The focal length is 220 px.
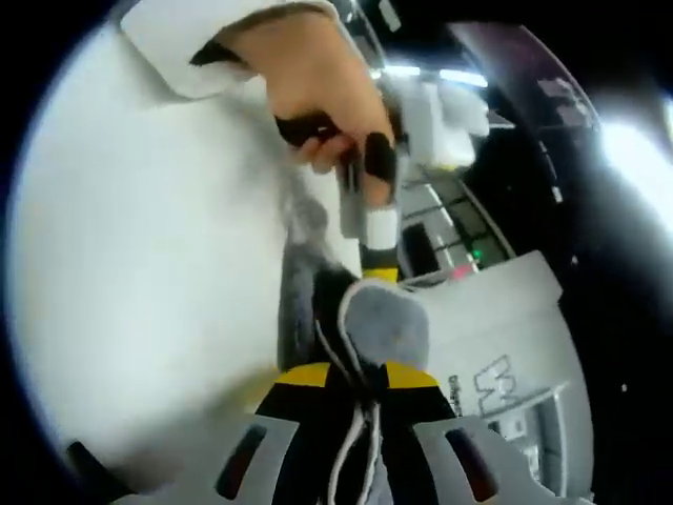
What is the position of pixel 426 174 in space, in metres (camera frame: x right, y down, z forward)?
(1.817, -2.123, 4.895)

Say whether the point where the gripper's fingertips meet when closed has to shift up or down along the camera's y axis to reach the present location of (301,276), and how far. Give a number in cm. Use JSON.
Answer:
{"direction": "up", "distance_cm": 4.5}

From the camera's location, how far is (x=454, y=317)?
2298mm

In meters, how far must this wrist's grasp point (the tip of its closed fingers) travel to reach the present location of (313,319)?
0.042

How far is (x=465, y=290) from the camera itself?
7.854 feet

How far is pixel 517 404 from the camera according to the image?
1543mm

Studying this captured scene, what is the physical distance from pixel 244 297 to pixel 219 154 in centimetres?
8.7

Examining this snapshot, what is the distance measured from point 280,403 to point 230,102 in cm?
19.9

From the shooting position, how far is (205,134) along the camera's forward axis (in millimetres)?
96

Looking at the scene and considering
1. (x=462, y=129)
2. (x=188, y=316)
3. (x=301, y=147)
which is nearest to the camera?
(x=188, y=316)

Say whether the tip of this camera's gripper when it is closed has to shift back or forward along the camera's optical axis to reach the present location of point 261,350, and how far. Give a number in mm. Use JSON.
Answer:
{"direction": "back", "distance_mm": 28}

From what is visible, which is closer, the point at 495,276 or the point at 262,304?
the point at 262,304

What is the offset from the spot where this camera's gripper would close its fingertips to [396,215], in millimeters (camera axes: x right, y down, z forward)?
(17, -85, 8)

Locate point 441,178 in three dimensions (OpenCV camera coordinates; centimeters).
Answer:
(209.2, -194.7, 464.9)

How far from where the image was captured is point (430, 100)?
0.346ft

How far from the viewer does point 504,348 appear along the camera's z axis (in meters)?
1.992

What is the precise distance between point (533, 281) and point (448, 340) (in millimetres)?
1318

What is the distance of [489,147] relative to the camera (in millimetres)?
2891

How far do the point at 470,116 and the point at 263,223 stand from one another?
157mm

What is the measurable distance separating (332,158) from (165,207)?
0.354 ft

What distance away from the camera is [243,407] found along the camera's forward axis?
7.3cm

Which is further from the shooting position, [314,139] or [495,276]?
[495,276]

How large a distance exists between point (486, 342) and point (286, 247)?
2724 millimetres

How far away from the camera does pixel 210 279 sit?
3.32 inches

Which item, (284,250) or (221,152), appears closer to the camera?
(221,152)

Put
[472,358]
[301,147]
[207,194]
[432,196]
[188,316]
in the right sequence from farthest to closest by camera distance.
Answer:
[432,196] > [472,358] > [301,147] > [207,194] > [188,316]

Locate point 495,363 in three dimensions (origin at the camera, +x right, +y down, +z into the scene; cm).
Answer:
(163.9, 115.2, 195.3)
